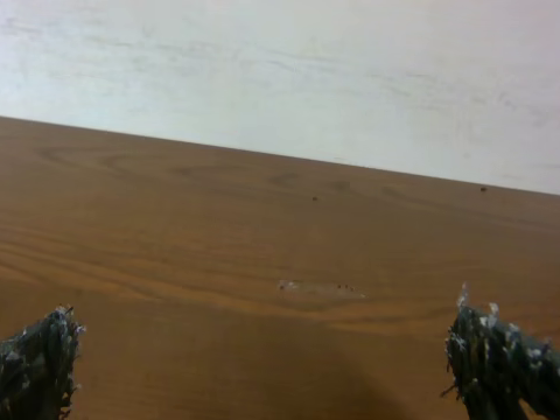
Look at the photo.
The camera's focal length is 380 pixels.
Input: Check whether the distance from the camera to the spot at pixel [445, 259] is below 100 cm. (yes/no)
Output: Yes.
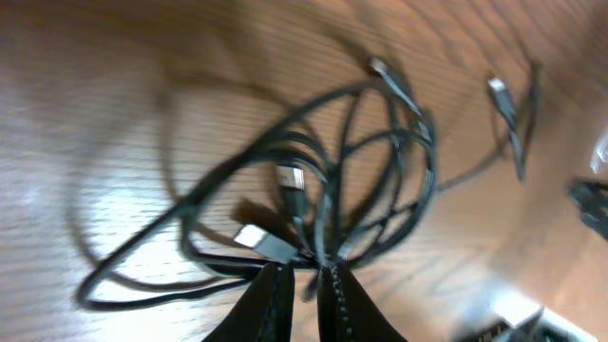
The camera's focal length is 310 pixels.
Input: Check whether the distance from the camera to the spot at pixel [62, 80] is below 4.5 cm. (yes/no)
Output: No.
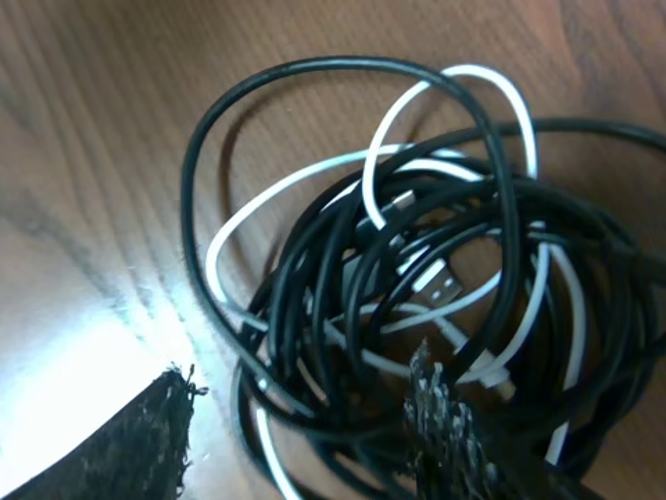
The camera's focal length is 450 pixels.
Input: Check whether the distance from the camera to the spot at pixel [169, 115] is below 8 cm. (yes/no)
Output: No.
